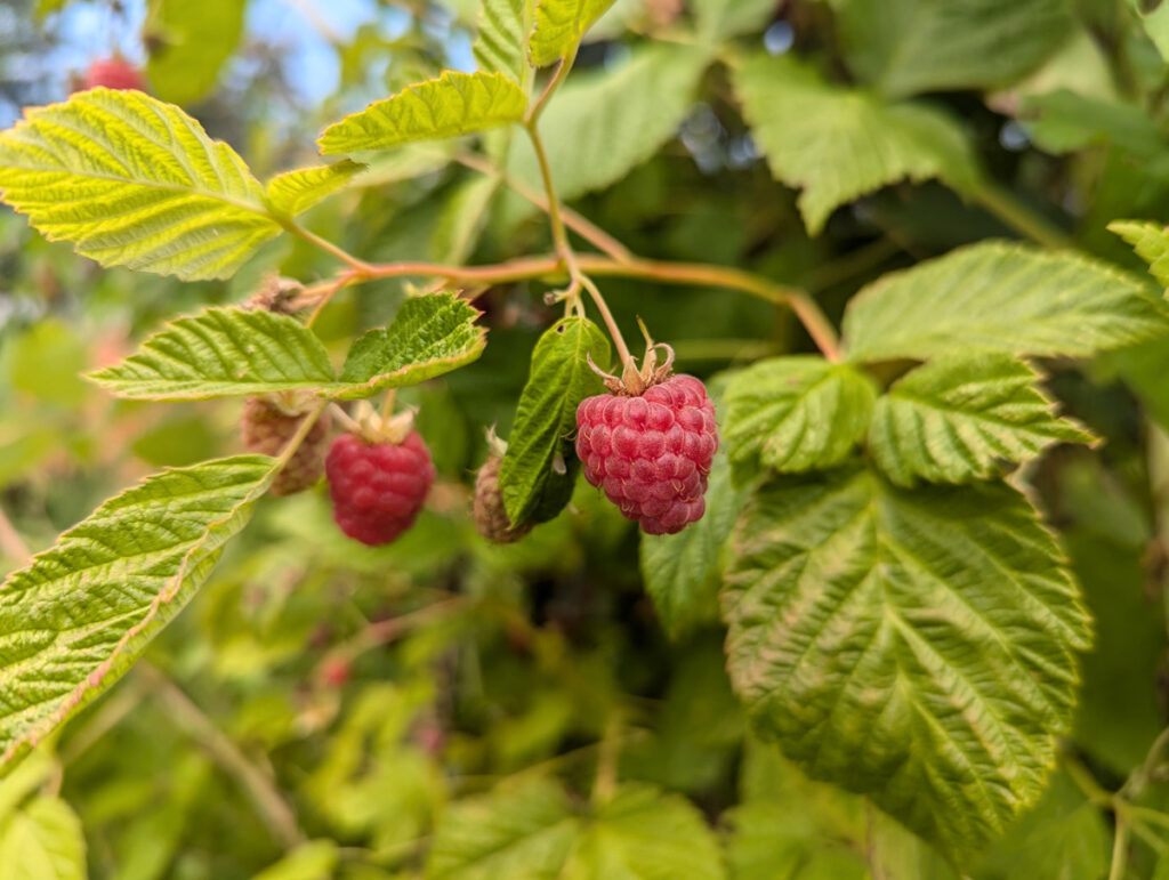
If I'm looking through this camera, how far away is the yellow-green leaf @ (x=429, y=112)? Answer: 0.123 meters
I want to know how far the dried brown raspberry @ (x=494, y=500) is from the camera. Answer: 0.134 meters
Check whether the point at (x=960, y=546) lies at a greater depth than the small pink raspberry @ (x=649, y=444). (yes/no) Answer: yes
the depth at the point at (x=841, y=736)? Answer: 0.136 meters
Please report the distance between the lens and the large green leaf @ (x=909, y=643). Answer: 0.138 meters
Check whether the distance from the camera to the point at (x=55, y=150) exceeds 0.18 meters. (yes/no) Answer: no
